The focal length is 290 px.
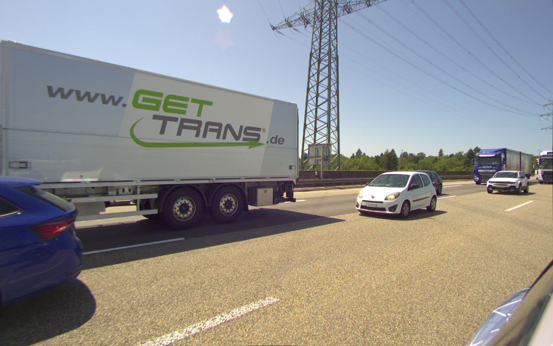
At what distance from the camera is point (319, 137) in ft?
213

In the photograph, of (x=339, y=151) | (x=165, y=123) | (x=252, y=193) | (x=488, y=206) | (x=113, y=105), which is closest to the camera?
(x=113, y=105)

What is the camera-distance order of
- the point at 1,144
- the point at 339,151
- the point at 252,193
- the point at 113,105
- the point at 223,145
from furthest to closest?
the point at 339,151
the point at 252,193
the point at 223,145
the point at 113,105
the point at 1,144

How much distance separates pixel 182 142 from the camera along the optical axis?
7.04 m

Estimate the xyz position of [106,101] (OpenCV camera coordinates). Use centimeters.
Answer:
(-347, -136, 598)

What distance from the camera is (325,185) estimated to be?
23.9m

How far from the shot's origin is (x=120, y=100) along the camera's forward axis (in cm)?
613

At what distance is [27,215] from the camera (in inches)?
111

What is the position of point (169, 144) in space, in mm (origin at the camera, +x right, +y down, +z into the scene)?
(-2467, -589, 6810)

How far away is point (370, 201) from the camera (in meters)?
9.37

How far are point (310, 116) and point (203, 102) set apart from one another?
177ft

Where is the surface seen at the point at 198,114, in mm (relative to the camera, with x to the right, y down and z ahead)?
(-1897, -1357, 7316)

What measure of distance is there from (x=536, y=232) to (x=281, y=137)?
22.8ft

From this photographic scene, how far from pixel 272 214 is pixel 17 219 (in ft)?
24.1

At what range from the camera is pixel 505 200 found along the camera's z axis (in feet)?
47.0

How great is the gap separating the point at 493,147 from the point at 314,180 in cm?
2395

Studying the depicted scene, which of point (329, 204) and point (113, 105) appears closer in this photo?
point (113, 105)

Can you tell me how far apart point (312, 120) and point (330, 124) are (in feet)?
13.0

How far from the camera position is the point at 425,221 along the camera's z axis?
27.8 ft

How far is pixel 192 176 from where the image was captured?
284 inches

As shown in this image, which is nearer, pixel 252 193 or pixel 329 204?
pixel 252 193

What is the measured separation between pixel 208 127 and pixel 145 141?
5.37ft

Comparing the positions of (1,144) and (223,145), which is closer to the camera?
(1,144)
